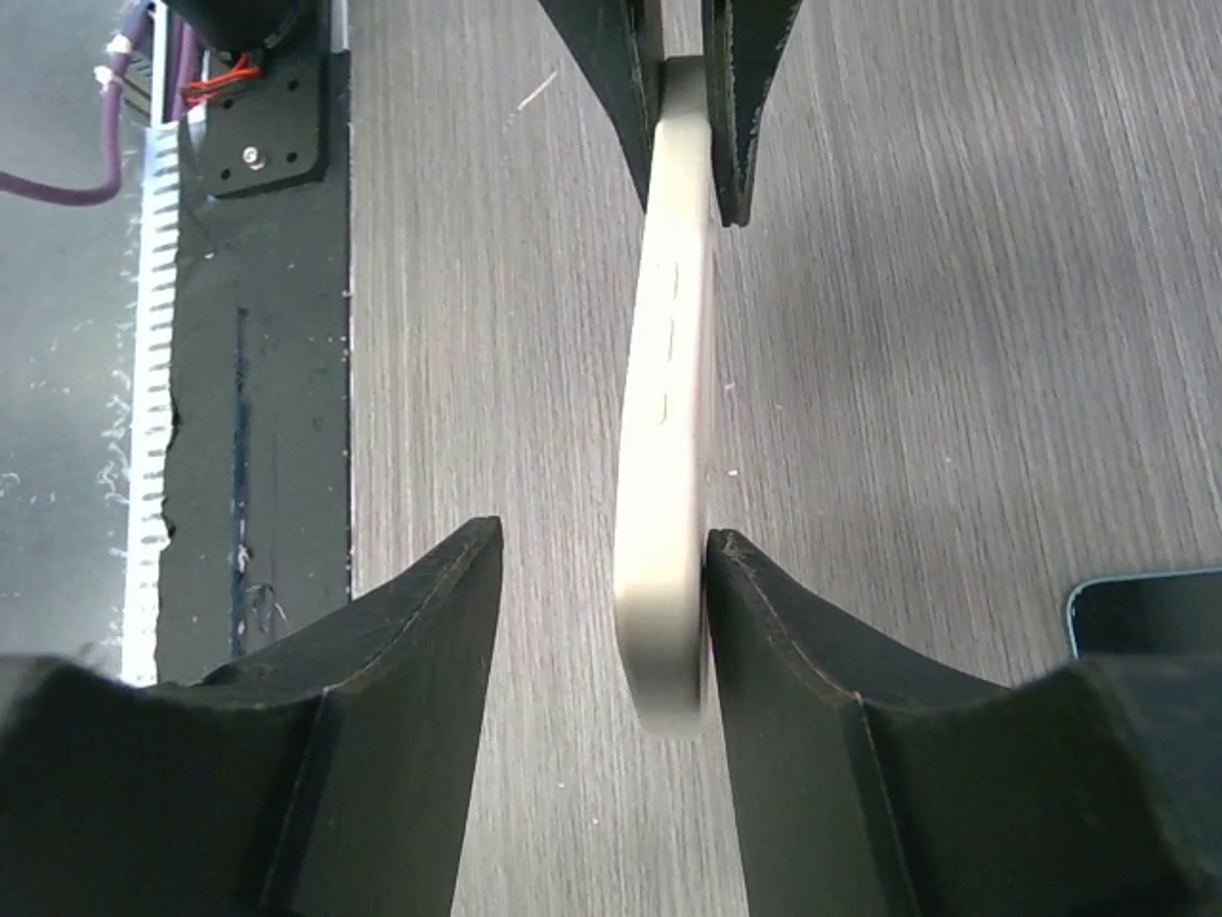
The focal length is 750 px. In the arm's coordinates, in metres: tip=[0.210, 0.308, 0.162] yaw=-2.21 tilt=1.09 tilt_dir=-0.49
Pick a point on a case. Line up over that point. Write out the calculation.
Case: at (673, 440)
Going straight down, the gripper lands at: (703, 577)
Offset right in the picture ~ 0.021 m (measured in the arm's xy plane; from this camera angle, the point appears left of the landing spot)
Offset up in the picture ~ 0.014 m
Picture right, in the arm's axes = (cos(yaw), sin(yaw)) = (cos(-2.21), sin(-2.21)) = (-0.597, -0.803)
Picture up, in the arm's axes = (-sin(yaw), cos(yaw)) = (0.803, -0.597)
Move = offset right * picture right + offset up * picture up = 0.021 * (-0.597, -0.803) + 0.014 * (0.803, -0.597) = (-0.001, -0.025) m
Target = tip + move = (0.210, 0.308) + (-0.001, -0.025) = (0.209, 0.283) m
Length of the move = sqrt((-0.001)**2 + (-0.025)**2) = 0.025 m
Lined up to begin with (within 0.02 m)? 0.025 >= 0.02, so no
